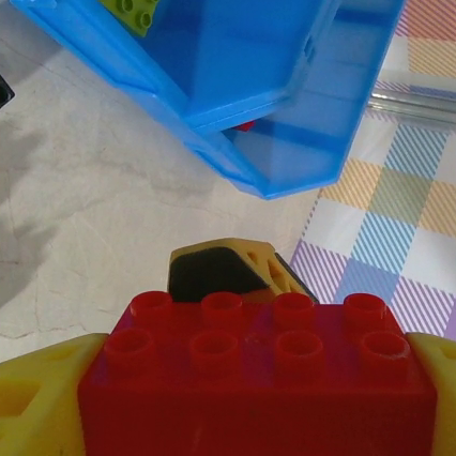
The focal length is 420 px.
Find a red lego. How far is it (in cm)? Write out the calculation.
Position in the image: (221, 376)
Edge pixels: (87, 373), (424, 373)
Size in pixels = 424 − 87 = 337 px
Real size ≈ 6.0 cm
Distance from the camera = focal length × real size ÷ size in pixels = 420 × 6.0 ÷ 337 = 7.5 cm
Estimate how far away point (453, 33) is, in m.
0.567
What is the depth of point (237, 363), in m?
0.072
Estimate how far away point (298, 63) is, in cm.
24.1
